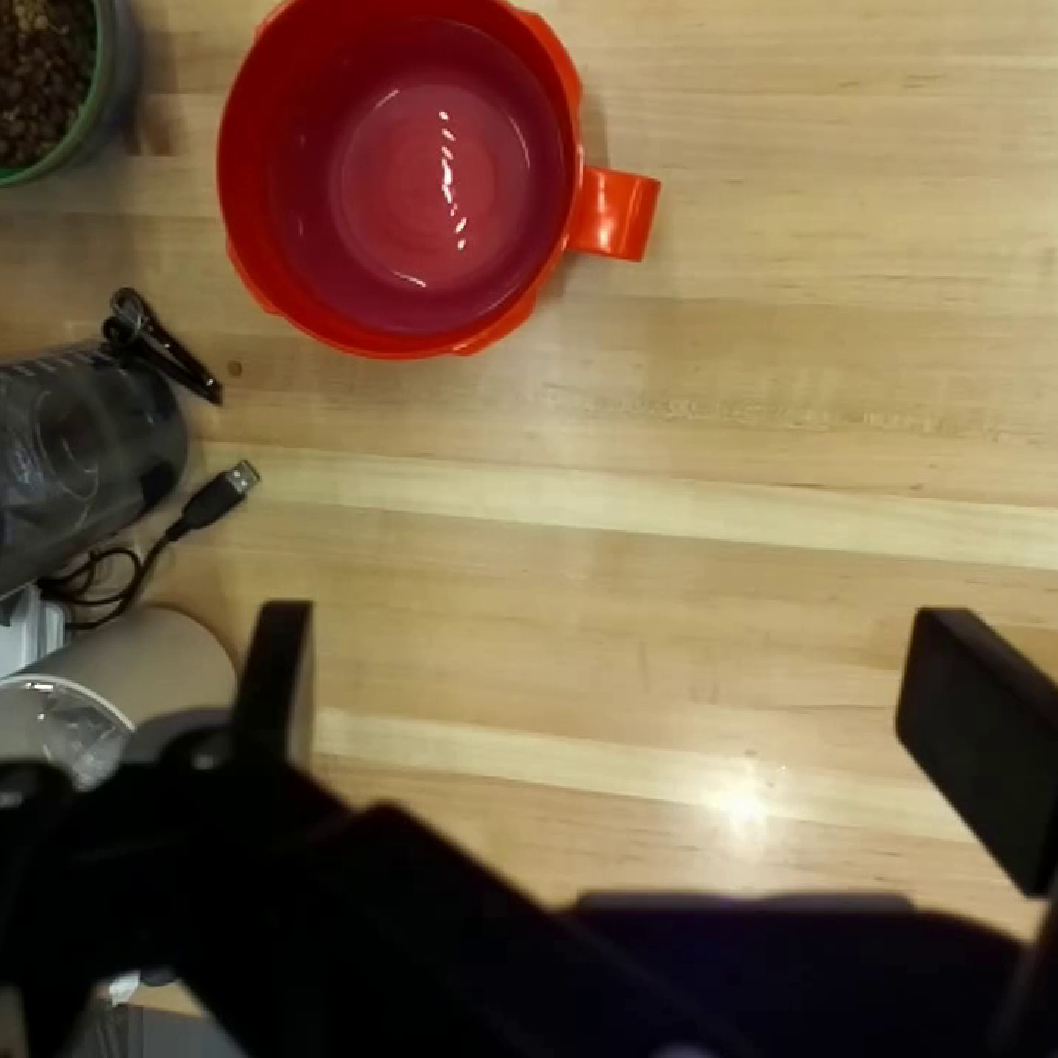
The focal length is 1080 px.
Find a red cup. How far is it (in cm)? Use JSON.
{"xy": [409, 188], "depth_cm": 47.0}
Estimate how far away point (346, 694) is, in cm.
54.7
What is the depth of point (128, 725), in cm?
44.4
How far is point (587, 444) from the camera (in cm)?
48.8
